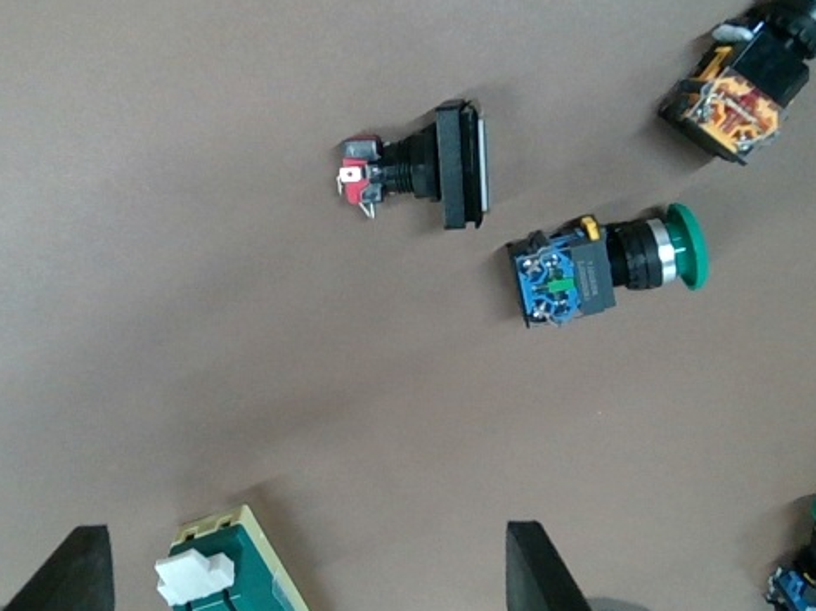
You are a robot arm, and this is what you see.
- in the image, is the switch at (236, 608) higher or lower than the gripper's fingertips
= lower
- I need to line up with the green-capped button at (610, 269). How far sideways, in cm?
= 12.0 right
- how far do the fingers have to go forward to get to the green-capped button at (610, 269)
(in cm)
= 12.4
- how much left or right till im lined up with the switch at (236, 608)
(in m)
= 0.047 left
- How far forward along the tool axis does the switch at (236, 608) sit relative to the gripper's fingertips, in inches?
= 6.2
